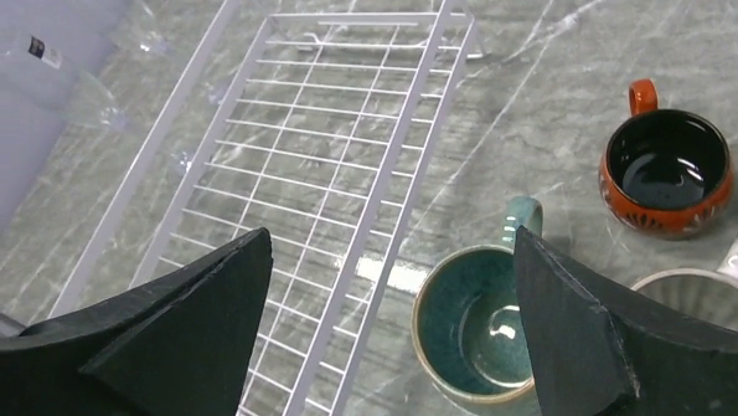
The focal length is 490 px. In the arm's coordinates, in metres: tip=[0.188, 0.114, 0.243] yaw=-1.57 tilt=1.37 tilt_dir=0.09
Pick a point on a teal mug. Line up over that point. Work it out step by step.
Teal mug: at (478, 333)
Going straight down, the gripper lands at: (541, 351)
Offset right in the picture ≈ -0.042 m
Offset up in the picture ≈ 0.014 m
Picture right, in the arm's axes = (cos(yaw), sin(yaw)) = (cos(-1.57), sin(-1.57)) = (0.001, -1.000)
Picture up, in the arm's axes = (-sin(yaw), cos(yaw)) = (1.000, 0.001)
Move = offset right * picture right + offset up * picture up = -0.042 * (0.001, -1.000) + 0.014 * (1.000, 0.001) = (0.014, 0.042) m
New position = tip + move = (0.188, 0.114) + (0.014, 0.042) = (0.202, 0.156) m
Length of the move = sqrt(0.014^2 + 0.042^2) = 0.044 m
Lined up already (within 0.02 m)? 0.044 >= 0.02, so no
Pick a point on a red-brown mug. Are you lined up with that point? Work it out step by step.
Red-brown mug: at (666, 169)
Going straight down, the gripper lands at: (541, 351)
Offset right in the picture ≈ 0.106 m
Offset up in the picture ≈ 0.118 m
Picture right, in the arm's axes = (cos(yaw), sin(yaw)) = (cos(-1.57), sin(-1.57)) = (0.001, -1.000)
Picture up, in the arm's axes = (-sin(yaw), cos(yaw)) = (1.000, 0.001)
Move = offset right * picture right + offset up * picture up = 0.106 * (0.001, -1.000) + 0.118 * (1.000, 0.001) = (0.118, -0.106) m
New position = tip + move = (0.188, 0.114) + (0.118, -0.106) = (0.306, 0.008) m
Length of the move = sqrt(0.118^2 + (-0.106)^2) = 0.159 m
Lined up (within 0.02 m)? 0.159 >= 0.02, so no
